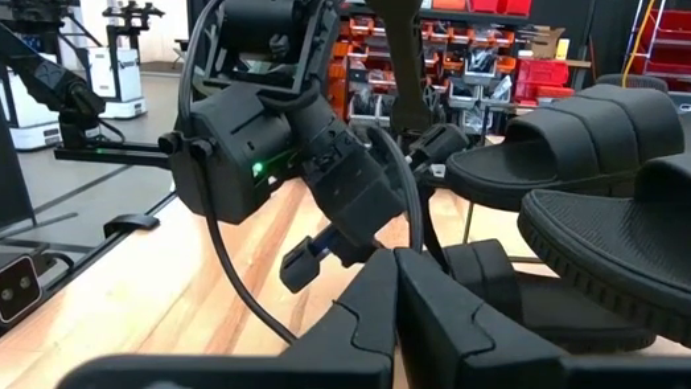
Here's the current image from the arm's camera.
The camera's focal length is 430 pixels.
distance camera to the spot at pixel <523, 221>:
189 millimeters
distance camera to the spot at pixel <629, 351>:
363 millimeters
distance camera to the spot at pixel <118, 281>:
421 millimeters
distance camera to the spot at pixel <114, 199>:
2428 millimeters
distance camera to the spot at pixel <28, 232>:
2017 millimeters
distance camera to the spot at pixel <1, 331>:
341 millimeters
